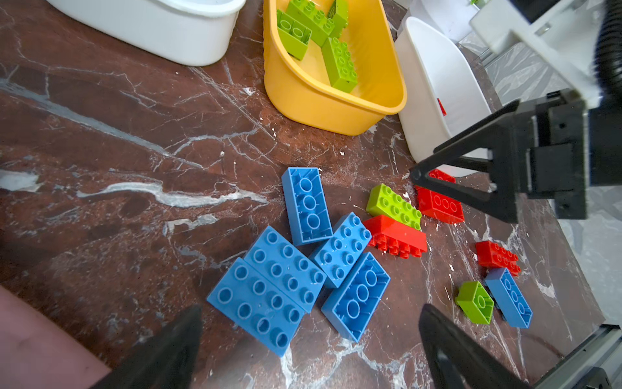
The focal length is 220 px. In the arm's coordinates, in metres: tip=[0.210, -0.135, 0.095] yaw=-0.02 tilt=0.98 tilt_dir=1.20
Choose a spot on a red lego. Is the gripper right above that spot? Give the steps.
Red lego: at (396, 238)
Going straight down, the gripper lands at: (261, 312)
Error right in the image ≈ 0.128 m
Error up in the image ≈ 0.060 m
Image right, in the arm's axes = (cos(yaw), sin(yaw)) = (cos(-0.02), sin(-0.02)) = (1.000, -0.020)
Image up, in the arm's axes = (-sin(yaw), cos(yaw)) = (0.020, 1.000)
Move = error right · image right + error up · image up = 0.128 · (1.000, -0.020) + 0.060 · (0.020, 1.000) = (0.129, 0.057) m
Goal = tip + move = (0.210, -0.135) + (0.129, 0.057) = (0.339, -0.078) m
Distance to move = √(0.129² + 0.057²) = 0.141 m
Lined up (within 0.02 m)? 0.141 ≥ 0.02, so no
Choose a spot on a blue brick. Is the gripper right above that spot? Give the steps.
Blue brick: at (348, 308)
Going straight down, the gripper lands at: (261, 312)
Error right in the image ≈ 0.077 m
Error up in the image ≈ 0.001 m
Image right, in the arm's axes = (cos(yaw), sin(yaw)) = (cos(-0.02), sin(-0.02)) = (1.000, -0.020)
Image up, in the arm's axes = (-sin(yaw), cos(yaw)) = (0.020, 1.000)
Move = error right · image right + error up · image up = 0.077 · (1.000, -0.020) + 0.001 · (0.020, 1.000) = (0.077, -0.001) m
Goal = tip + move = (0.210, -0.135) + (0.077, -0.001) = (0.287, -0.136) m
Distance to move = √(0.077² + (-0.001)²) = 0.077 m
Lined up (within 0.02 m)? 0.077 ≥ 0.02, so no
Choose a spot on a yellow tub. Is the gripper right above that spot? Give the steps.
Yellow tub: at (303, 95)
Going straight down, the gripper lands at: (261, 312)
Error right in the image ≈ 0.016 m
Error up in the image ≈ 0.169 m
Image right, in the arm's axes = (cos(yaw), sin(yaw)) = (cos(-0.02), sin(-0.02)) = (1.000, -0.020)
Image up, in the arm's axes = (-sin(yaw), cos(yaw)) = (0.020, 1.000)
Move = error right · image right + error up · image up = 0.016 · (1.000, -0.020) + 0.169 · (0.020, 1.000) = (0.019, 0.169) m
Goal = tip + move = (0.210, -0.135) + (0.019, 0.169) = (0.229, 0.034) m
Distance to move = √(0.019² + 0.169²) = 0.170 m
Lined up (within 0.02 m)? 0.170 ≥ 0.02, so no
